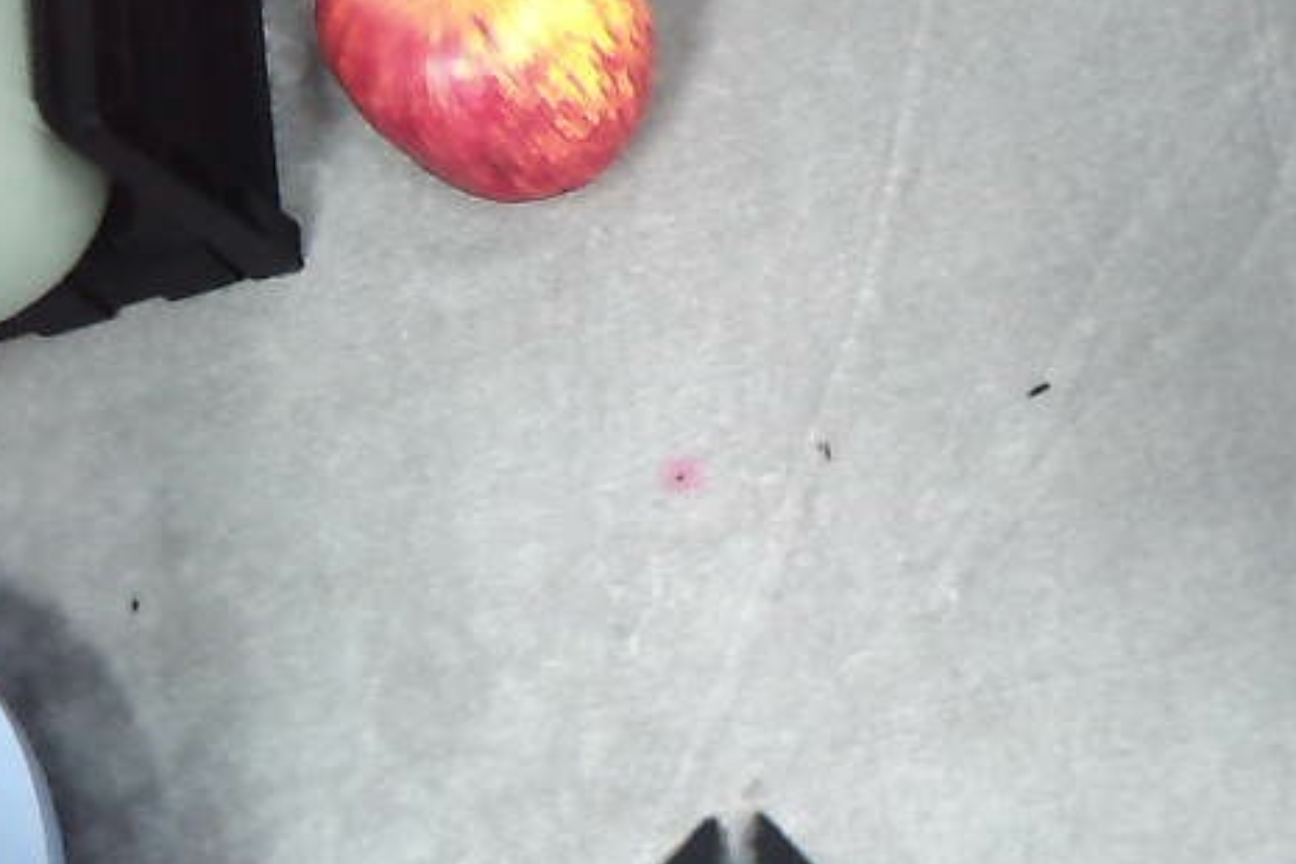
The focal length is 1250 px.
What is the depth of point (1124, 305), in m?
0.297
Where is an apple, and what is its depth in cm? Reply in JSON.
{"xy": [486, 54], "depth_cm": 27.6}
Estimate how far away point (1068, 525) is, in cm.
29.3
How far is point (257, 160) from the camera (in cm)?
35.0
